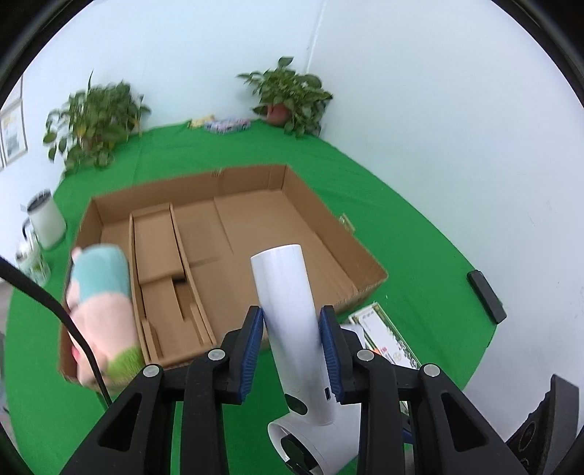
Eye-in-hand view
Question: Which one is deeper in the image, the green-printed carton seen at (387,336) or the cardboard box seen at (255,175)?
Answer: Farther: the cardboard box

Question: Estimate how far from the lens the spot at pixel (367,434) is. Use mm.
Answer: Maybe 42 millimetres.

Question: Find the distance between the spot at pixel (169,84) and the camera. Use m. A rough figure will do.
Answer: Roughly 0.86 metres from the viewpoint.

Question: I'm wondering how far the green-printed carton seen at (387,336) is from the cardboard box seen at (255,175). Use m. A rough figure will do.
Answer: Just about 0.49 metres.

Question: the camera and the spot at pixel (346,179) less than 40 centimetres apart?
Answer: no

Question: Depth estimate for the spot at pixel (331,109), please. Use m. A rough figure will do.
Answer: Somewhere near 1.06 metres.

